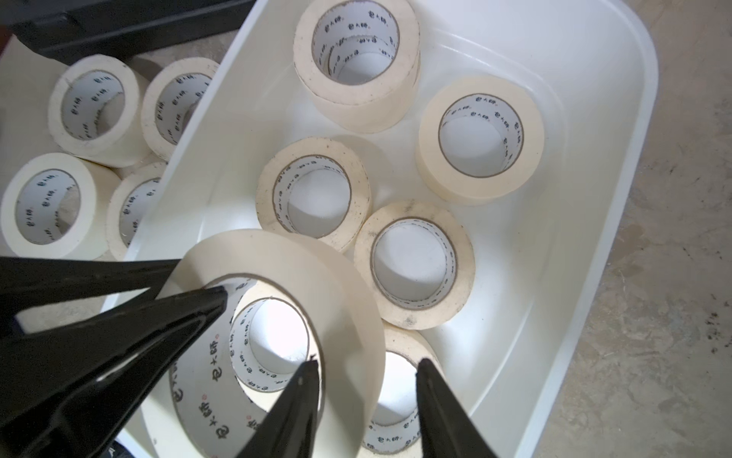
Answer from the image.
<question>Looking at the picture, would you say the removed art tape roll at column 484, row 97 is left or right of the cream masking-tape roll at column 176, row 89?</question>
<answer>right</answer>
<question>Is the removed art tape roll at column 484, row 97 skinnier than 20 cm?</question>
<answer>Yes.</answer>
